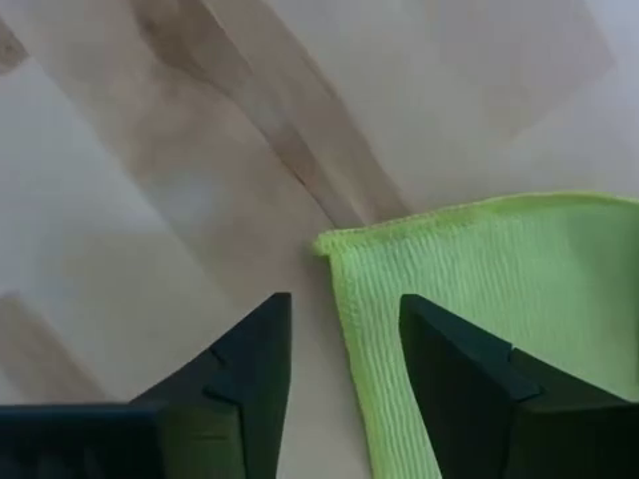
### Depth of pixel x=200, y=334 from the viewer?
~0.124 meters.

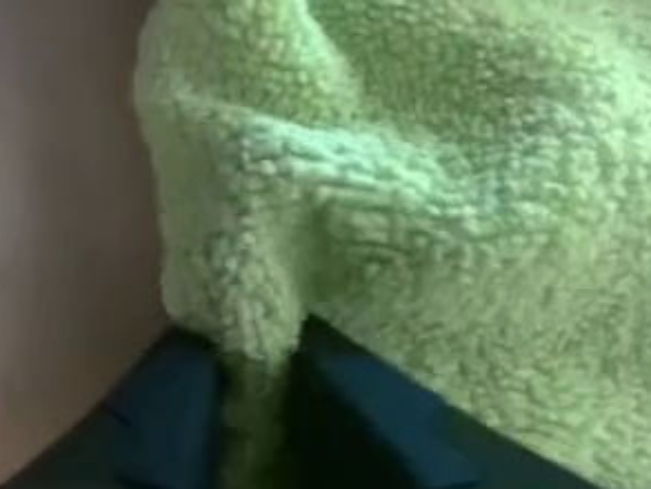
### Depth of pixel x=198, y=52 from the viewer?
~0.102 meters.

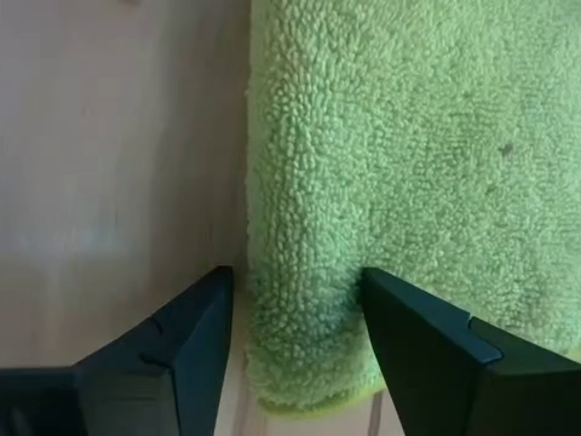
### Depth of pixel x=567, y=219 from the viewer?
~0.132 meters.

